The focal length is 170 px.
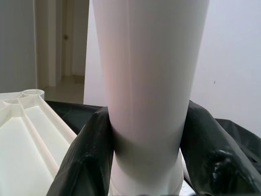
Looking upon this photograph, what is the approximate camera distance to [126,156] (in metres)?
0.074

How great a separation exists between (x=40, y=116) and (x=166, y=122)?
0.430 m

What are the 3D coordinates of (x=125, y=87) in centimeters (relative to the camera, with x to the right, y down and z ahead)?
(-0.2, -0.3, 5.7)

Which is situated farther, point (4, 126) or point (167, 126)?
point (4, 126)

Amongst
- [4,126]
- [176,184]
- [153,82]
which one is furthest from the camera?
[4,126]

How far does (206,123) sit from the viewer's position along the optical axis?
64mm

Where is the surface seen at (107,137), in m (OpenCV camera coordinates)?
(-0.010, 0.017, 0.069)

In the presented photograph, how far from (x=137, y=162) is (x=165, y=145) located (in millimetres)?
15

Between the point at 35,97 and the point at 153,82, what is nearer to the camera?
the point at 153,82

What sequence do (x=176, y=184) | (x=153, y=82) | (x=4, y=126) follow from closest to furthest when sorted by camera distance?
1. (x=153, y=82)
2. (x=176, y=184)
3. (x=4, y=126)

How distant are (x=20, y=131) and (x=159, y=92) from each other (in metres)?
0.391

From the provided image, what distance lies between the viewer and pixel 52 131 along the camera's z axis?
0.368 metres

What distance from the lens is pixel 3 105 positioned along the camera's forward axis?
380 mm

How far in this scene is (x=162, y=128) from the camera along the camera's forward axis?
6.3 centimetres

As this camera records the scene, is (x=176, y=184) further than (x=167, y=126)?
Yes

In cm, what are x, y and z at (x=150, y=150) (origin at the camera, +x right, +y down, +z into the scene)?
(0.8, 2.2, 6.8)

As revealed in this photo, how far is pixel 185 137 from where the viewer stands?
72 millimetres

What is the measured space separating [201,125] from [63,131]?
0.351m

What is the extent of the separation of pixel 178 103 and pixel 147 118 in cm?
1.3

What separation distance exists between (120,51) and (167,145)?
0.043 m

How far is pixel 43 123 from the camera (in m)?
0.388

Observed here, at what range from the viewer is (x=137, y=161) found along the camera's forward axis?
0.073m

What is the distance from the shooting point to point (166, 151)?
71 mm
